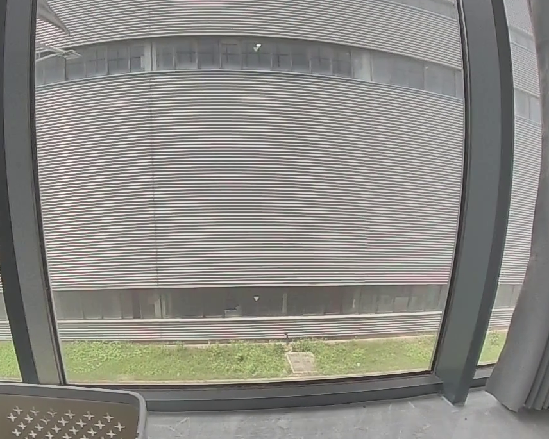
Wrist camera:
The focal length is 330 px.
Seen from the camera, point (209,321) lies at a depth of 40 in.
Point (347,104) lies at roughly 42 in from the camera.
Measured from the camera, point (276,319) is 42 in away.
The distance from the camera to point (430,129) comes out to 44 in.
The z-distance from the camera to point (422,131) is 44 in.
Along the camera's viewing axis, point (352,356) is 45 in out.
